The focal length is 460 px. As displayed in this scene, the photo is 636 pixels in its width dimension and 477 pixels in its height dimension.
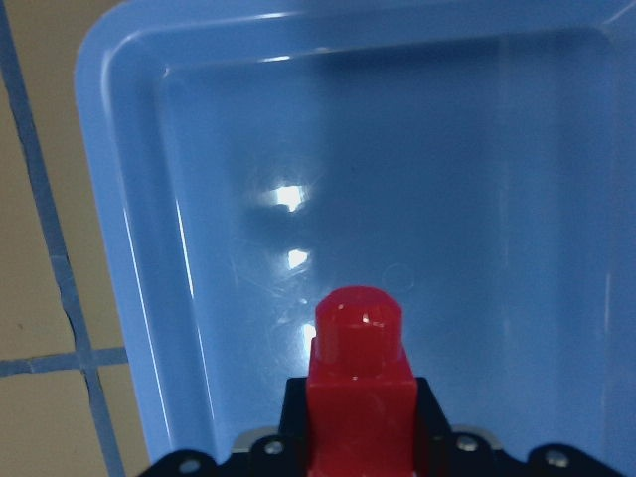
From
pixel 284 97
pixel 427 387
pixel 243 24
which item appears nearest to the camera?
pixel 427 387

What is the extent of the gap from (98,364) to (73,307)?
0.034m

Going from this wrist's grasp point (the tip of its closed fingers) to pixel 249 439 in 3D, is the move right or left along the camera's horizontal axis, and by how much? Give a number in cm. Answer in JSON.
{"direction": "left", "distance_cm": 3.1}

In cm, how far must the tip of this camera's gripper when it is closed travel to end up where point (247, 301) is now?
9.5

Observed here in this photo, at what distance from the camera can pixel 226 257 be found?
0.231m

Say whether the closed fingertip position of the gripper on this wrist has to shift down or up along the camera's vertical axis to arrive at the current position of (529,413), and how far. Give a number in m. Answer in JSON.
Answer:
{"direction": "down", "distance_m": 0.036}

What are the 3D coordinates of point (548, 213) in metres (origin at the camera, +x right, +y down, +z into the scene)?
(0.111, -0.013, 0.224)

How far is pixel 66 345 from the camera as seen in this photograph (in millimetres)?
245

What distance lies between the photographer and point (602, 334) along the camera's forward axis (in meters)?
0.235

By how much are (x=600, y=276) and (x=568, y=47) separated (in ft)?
0.365

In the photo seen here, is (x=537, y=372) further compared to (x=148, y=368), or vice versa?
(x=537, y=372)

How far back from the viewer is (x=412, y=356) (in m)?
0.243

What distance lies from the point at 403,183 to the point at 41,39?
7.11 inches

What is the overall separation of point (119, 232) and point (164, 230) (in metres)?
0.022

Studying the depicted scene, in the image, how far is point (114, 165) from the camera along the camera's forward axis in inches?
7.67

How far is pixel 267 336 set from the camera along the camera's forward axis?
241 mm

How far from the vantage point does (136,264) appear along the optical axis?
204 mm

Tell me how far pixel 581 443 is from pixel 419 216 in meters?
0.155

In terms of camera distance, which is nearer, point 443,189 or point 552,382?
point 443,189

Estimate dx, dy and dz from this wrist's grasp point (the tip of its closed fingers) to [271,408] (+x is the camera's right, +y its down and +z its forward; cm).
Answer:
(-3.9, 3.4, 9.0)

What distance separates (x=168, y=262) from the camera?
0.221m

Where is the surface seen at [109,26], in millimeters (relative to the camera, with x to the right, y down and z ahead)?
(-85, -86, 184)

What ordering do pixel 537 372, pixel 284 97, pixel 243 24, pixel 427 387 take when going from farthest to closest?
pixel 537 372 → pixel 284 97 → pixel 243 24 → pixel 427 387

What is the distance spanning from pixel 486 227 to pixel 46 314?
23.0 cm

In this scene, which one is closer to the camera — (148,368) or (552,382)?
(148,368)

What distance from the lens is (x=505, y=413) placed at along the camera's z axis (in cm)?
24.8

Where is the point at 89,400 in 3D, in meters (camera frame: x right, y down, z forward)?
(-0.126, 0.088, 0.252)
